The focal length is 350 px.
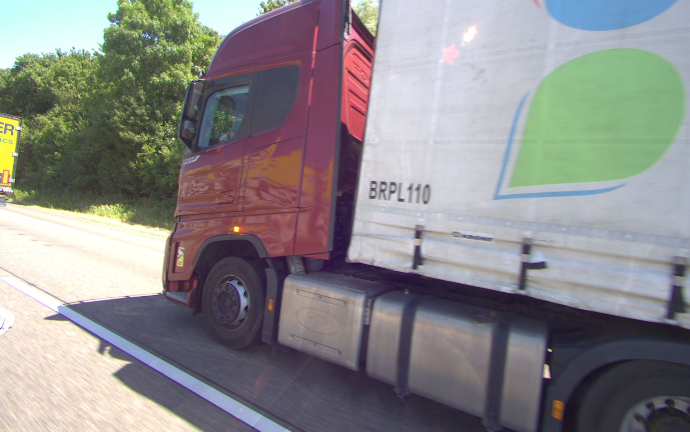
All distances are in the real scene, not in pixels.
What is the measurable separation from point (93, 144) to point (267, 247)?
31316 mm

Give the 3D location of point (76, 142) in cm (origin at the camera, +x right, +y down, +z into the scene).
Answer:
(-2300, -679, 3016)

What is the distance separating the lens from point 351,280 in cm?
316

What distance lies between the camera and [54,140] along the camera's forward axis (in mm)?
32034

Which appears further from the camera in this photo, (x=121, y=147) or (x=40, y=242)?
(x=121, y=147)

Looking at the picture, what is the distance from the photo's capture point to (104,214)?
22.9 metres

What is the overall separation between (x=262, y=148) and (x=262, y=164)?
23cm

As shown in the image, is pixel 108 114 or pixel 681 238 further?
pixel 108 114

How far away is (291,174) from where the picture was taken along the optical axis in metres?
3.43

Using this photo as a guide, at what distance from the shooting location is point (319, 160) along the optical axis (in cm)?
328

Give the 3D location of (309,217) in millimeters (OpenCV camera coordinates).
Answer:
(-347, -69, 3319)

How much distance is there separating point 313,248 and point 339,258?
34 centimetres

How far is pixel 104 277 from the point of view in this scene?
21.4ft

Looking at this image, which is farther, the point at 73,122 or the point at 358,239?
the point at 73,122

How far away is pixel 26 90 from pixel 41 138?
11565 millimetres

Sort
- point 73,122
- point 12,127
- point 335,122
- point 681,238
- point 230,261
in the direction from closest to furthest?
point 681,238
point 335,122
point 230,261
point 12,127
point 73,122

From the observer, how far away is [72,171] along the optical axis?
2925 cm

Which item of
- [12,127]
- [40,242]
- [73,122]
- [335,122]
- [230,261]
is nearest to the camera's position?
[335,122]

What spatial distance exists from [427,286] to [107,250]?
32.2 ft

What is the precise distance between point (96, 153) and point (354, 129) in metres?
32.2

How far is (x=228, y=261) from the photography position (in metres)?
3.87

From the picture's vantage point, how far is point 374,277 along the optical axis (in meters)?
3.24

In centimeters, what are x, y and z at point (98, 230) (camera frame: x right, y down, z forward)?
(-1015, 19, 1451)
